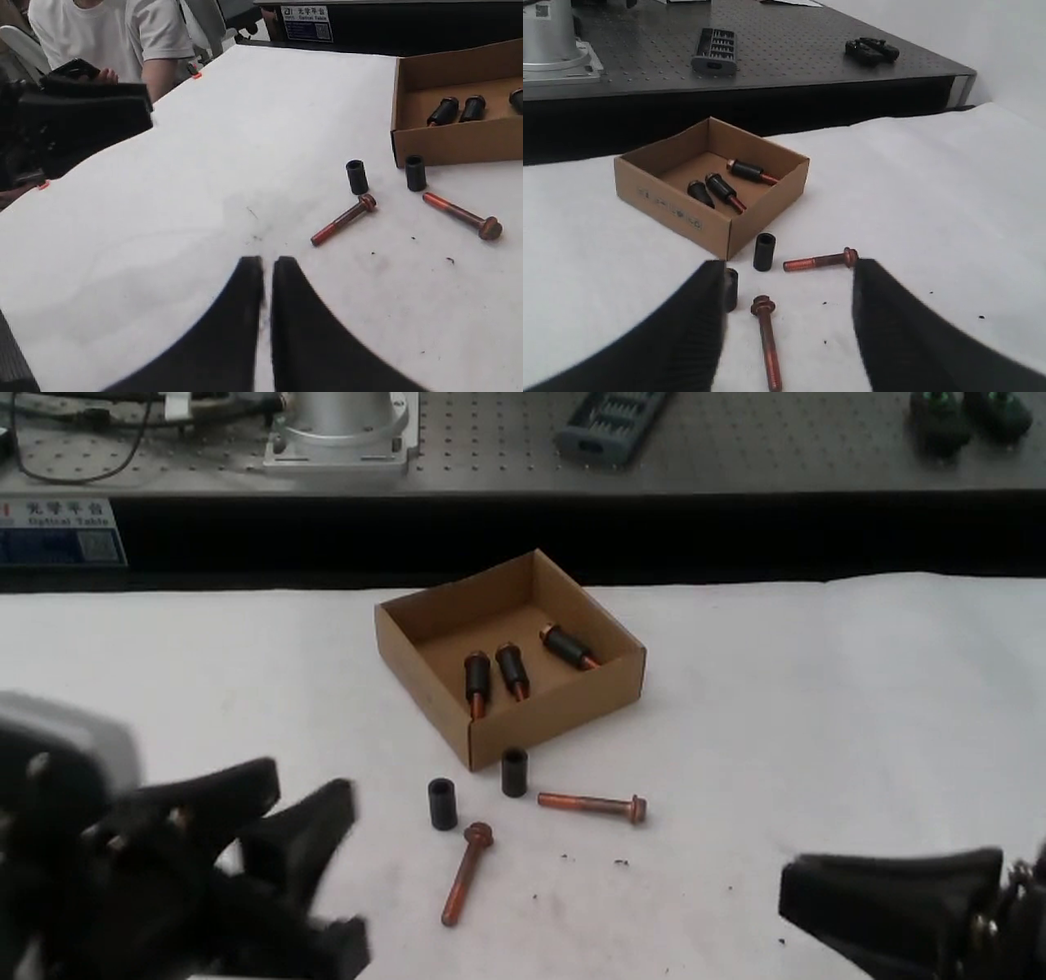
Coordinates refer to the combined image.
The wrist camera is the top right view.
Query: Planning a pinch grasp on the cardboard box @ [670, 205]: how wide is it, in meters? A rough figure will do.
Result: 0.16 metres
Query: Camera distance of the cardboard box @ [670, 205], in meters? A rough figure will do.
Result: 0.38 metres
